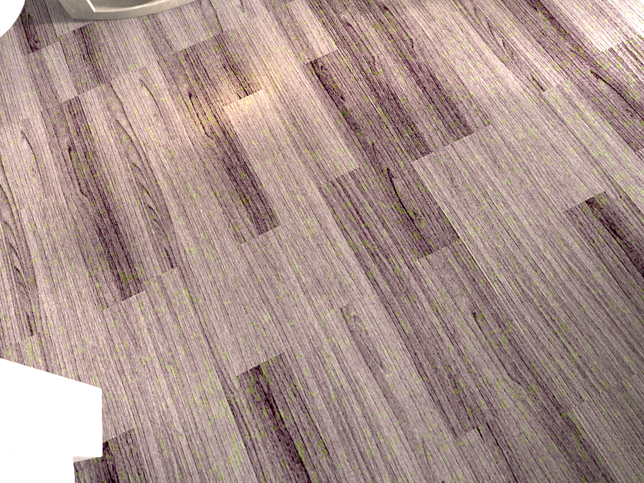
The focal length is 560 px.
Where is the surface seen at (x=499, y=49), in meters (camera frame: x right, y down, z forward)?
(0.49, -0.47, 1.53)

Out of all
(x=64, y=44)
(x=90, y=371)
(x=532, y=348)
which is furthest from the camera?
(x=64, y=44)

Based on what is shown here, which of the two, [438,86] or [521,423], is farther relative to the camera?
[438,86]

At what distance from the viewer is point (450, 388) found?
3.87ft

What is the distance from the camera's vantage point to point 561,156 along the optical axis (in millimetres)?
1375

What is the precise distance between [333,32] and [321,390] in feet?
3.29

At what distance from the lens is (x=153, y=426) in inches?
47.7

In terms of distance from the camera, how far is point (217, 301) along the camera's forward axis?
4.31 ft

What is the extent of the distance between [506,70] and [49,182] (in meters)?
1.27

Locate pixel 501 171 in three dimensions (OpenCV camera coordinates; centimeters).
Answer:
(44, -12, 138)

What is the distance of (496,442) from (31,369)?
90 centimetres

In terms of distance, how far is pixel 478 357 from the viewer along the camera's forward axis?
120cm

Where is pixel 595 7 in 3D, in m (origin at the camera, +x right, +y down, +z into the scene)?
(0.76, -0.59, 1.55)

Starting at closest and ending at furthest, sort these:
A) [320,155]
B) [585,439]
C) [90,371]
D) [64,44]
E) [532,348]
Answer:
[585,439]
[532,348]
[90,371]
[320,155]
[64,44]

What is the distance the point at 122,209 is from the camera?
1446 millimetres

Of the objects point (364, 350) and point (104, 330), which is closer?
point (364, 350)

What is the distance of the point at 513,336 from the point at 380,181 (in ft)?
1.58

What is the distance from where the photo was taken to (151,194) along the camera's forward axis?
4.78ft

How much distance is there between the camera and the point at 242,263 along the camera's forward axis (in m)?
1.35

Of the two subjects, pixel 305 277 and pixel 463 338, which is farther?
pixel 305 277

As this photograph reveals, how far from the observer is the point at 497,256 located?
50.7 inches

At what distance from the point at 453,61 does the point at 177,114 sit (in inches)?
30.6

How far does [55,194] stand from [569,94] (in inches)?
54.3
